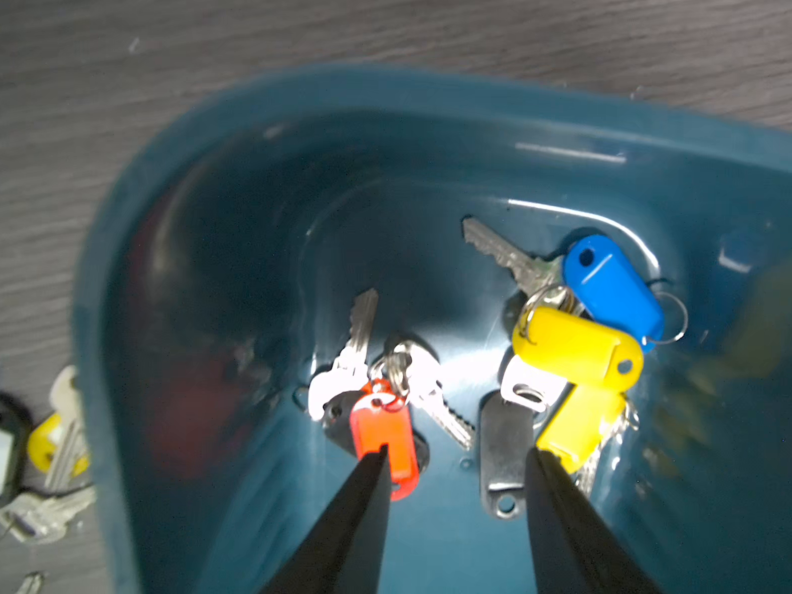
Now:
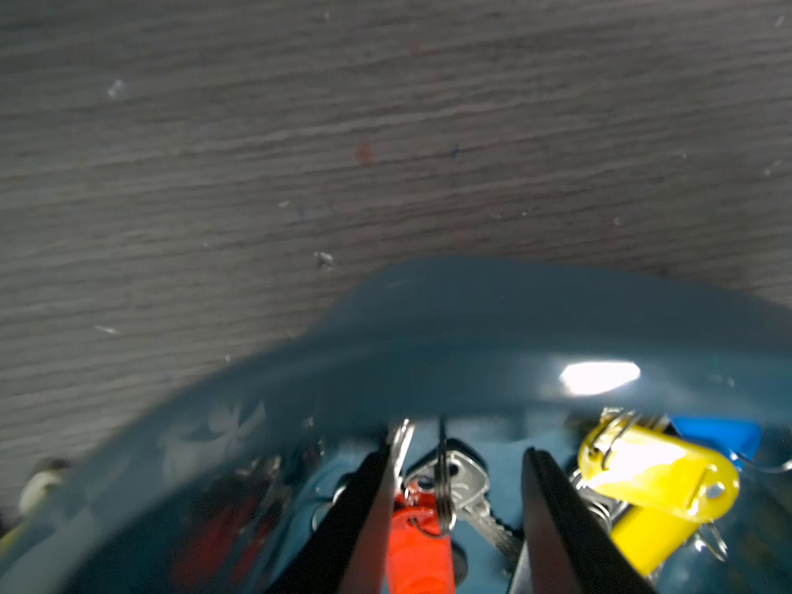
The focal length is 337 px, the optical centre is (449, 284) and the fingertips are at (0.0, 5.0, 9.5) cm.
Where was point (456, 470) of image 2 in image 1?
[410, 359]
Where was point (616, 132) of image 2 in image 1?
[509, 67]
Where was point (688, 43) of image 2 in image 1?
out of view
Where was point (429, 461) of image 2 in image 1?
[388, 352]
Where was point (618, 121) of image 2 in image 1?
[510, 59]
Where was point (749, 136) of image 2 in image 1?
[613, 68]
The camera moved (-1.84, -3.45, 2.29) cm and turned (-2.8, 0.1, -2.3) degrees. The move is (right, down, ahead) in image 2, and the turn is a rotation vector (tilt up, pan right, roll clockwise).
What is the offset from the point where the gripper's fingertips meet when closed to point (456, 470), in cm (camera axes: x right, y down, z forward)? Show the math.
In image 1: (410, 359)
Lens distortion: small
With the camera's turn undone = (410, 359) rotated by (2.8, -0.1, 2.3) degrees = (407, 340)
Shift in y = 340 - 470 = -130 px
Pixels from centre = 340 - 284 = 56 px
Depth = (focal length * move down - pixels from centre * move ahead) / shift = (337 * (-3.45) - 56 * 2.29) / (-130) = (-1162.65 - 128.24) / (-130) = -1290.89 / (-130) = 9.9 cm
Right of the camera ~ 0.2 cm
Down from the camera ~ 5.2 cm
From the fingertips = (right, down, depth) - fingertips = (0.2, 5.2, 9.9) - (0.0, 5.0, 9.5) = (0.2, 0.2, 0.4) cm
Between the fingers? yes
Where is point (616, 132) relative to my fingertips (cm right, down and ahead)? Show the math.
In image 1: (509, 67)
Lens distortion: small
With the camera's turn undone = (509, 67) rotated by (2.8, -0.1, 2.3) degrees = (520, 46)
Shift in x = 520 - 616 = -96 px
Pixels from centre = 520 - 449 = 71 px
Depth = (focal length * move right - pixels from centre * move ahead) / shift = (337 * (-1.84) - 71 * 2.29) / (-96) = (-620.08 - 162.59) / (-96) = -782.67 / (-96) = 8.2 cm
Right of the camera ~ 4.0 cm
Down from the camera ~ -3.4 cm
From the fingertips = (right, down, depth) - fingertips = (4.0, -3.4, 8.2) - (0.0, 5.0, 9.5) = (4.0, -8.4, -1.3) cm
Between the fingers? no
